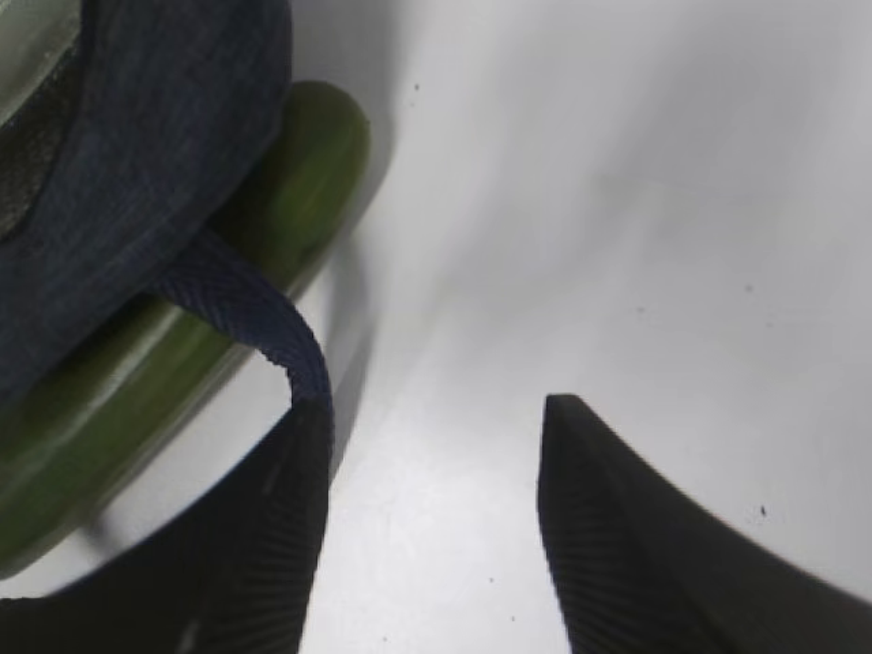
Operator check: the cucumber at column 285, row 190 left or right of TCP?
left
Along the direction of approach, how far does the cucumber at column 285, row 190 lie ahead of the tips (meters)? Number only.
0.062
